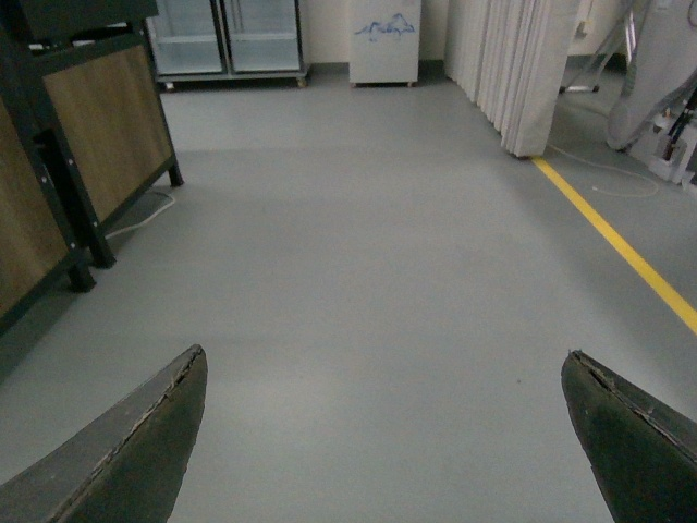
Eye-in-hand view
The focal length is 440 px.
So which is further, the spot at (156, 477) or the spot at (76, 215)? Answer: I'd go with the spot at (76, 215).
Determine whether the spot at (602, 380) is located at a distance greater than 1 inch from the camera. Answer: yes
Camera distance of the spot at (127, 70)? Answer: Looks like 57 inches.
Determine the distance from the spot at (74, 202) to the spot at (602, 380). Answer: The distance is about 55 inches.
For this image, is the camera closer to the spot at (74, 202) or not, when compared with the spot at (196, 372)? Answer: no
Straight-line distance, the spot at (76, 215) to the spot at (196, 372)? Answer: My estimate is 53 inches.
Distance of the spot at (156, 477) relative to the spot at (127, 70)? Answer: 67 inches or so.
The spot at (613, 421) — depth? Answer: Maybe 3 inches.
